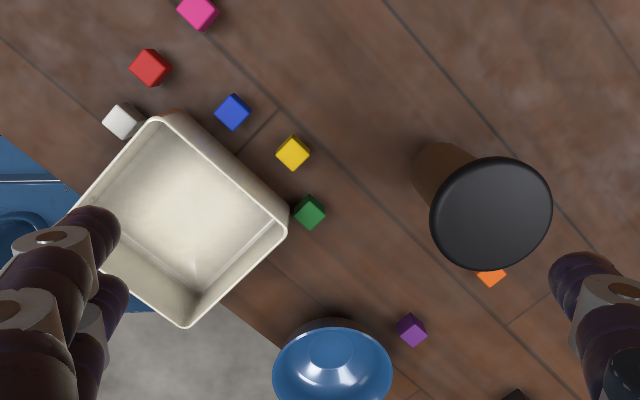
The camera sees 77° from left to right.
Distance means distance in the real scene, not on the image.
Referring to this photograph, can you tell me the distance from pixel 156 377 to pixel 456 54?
1.585 meters

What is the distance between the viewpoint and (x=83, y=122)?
35.1 centimetres

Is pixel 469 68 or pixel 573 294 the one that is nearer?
pixel 573 294

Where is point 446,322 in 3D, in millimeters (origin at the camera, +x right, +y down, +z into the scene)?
(137, 132, 435)

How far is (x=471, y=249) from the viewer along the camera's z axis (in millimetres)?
255

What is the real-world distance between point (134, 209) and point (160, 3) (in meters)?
0.181

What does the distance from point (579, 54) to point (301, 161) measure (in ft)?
0.836

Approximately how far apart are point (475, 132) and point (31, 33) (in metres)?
0.383

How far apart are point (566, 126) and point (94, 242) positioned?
1.285ft

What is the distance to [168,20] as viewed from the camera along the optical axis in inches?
12.83

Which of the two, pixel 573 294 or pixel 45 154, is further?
pixel 45 154

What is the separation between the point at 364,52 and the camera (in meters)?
0.339

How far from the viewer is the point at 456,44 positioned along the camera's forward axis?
1.112 feet

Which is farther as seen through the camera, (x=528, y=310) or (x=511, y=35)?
(x=528, y=310)

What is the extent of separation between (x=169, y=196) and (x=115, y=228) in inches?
10.47

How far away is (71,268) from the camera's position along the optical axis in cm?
8.9

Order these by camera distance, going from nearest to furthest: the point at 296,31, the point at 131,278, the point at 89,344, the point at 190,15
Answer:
the point at 89,344 < the point at 190,15 < the point at 296,31 < the point at 131,278

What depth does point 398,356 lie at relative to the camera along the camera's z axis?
44.9 centimetres

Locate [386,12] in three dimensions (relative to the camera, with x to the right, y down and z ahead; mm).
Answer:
(54, -153, 329)

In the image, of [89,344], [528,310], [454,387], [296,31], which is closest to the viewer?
[89,344]

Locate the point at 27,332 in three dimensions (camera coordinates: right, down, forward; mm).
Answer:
(-46, 21, 64)

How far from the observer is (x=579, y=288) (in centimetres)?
10.8

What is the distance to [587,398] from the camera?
479mm
